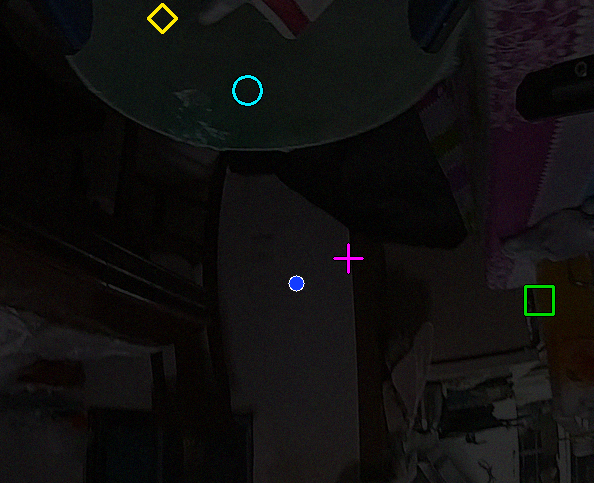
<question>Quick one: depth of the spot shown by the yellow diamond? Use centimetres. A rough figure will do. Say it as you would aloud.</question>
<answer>thirty-seven centimetres</answer>
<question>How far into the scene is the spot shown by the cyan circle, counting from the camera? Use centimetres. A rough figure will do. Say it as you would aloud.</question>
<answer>forty centimetres</answer>
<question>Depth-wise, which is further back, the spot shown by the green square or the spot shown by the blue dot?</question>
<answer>the spot shown by the blue dot</answer>
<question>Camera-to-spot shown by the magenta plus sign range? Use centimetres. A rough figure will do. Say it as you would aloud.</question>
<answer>one hundred seventy-three centimetres</answer>
